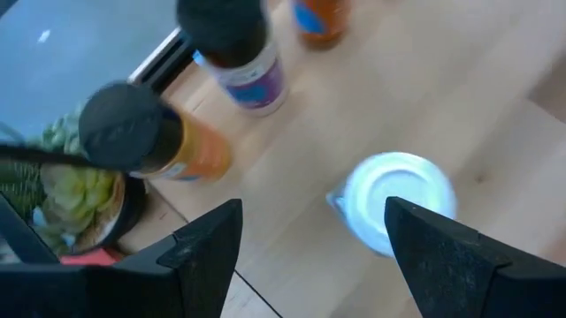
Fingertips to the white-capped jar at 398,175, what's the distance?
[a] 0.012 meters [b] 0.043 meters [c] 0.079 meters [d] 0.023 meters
[b] 0.043 meters
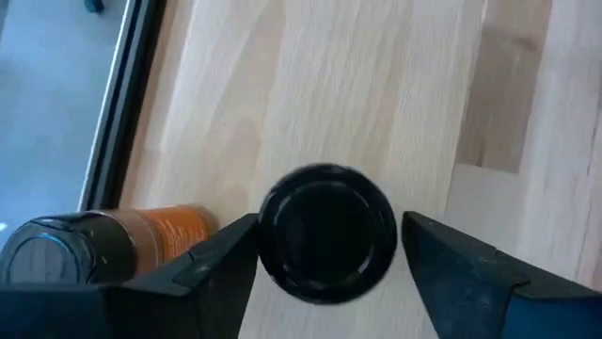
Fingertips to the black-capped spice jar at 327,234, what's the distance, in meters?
0.016 meters.
